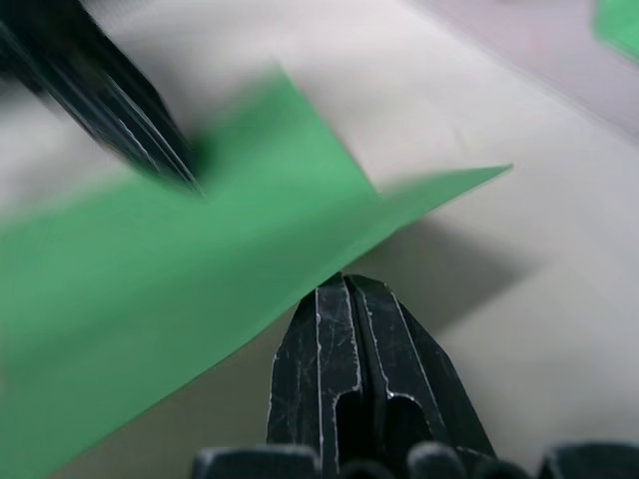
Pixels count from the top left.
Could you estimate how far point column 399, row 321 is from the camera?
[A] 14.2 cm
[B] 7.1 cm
[B] 7.1 cm
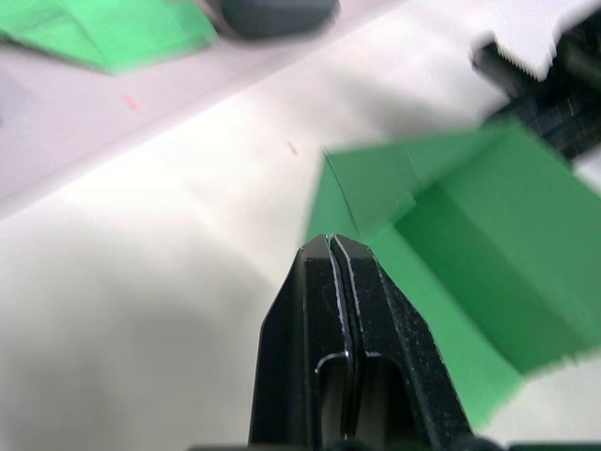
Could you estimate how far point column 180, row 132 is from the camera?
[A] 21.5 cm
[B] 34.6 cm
[A] 21.5 cm
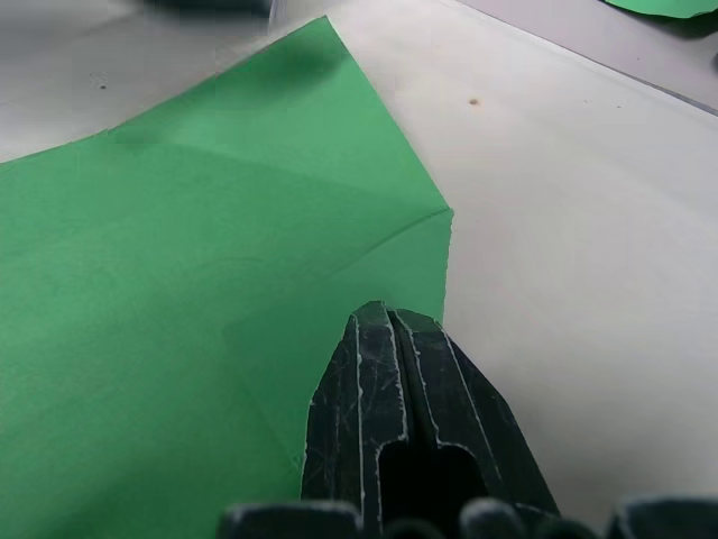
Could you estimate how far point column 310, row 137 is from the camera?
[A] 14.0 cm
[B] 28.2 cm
[A] 14.0 cm
